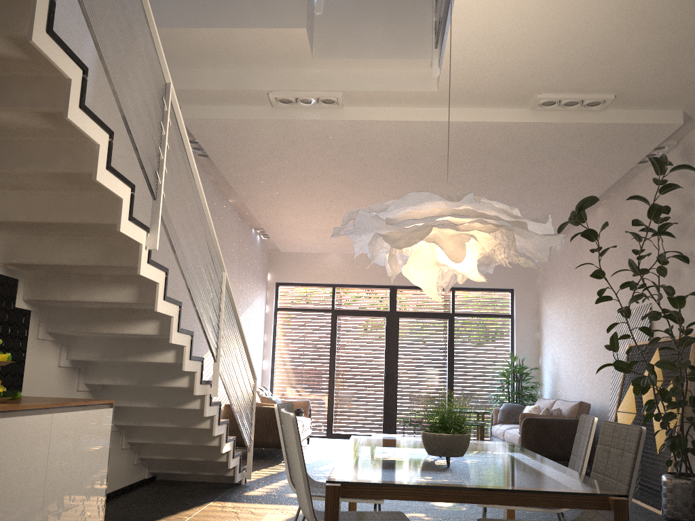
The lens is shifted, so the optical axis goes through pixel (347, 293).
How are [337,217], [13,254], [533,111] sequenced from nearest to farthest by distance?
[13,254] → [533,111] → [337,217]

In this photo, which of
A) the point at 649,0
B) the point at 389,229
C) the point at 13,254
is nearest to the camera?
the point at 389,229

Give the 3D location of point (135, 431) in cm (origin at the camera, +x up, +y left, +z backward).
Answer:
(-122, 187, -529)

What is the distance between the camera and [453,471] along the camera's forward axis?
2352 millimetres

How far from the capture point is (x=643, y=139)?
5682 millimetres

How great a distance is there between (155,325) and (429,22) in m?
3.37

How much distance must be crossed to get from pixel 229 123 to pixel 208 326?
2228 millimetres

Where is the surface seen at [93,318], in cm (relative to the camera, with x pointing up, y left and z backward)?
(-16, 167, -395)

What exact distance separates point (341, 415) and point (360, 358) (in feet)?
3.68

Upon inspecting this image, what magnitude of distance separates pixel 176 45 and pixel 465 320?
7854 mm

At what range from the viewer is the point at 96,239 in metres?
3.41

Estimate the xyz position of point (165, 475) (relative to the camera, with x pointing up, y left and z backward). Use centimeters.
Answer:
(-184, 184, -609)

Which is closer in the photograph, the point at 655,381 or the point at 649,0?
the point at 649,0

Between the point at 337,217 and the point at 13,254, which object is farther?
the point at 337,217

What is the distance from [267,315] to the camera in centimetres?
1148

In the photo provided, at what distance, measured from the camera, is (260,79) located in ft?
17.3

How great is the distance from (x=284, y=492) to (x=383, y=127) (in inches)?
140

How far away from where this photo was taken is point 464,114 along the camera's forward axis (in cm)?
545

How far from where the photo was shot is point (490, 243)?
2903 millimetres

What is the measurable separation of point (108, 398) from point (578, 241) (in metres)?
7.05

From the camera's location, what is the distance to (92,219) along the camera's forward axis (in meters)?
3.12

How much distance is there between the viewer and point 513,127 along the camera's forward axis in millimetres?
5523
